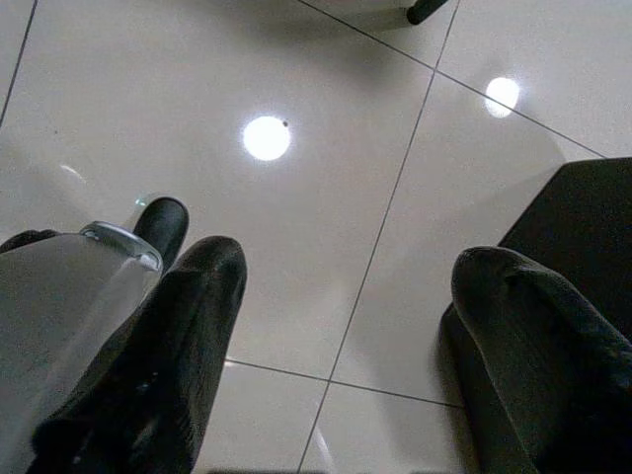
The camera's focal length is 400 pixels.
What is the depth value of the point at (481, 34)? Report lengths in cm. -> 68.5 centimetres
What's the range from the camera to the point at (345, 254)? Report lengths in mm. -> 669 millimetres
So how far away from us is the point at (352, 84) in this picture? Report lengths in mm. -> 642 millimetres
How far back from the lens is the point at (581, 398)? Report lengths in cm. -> 6.1 centimetres
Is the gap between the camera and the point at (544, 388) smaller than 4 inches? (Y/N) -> Y
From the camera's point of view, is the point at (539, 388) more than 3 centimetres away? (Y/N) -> Y
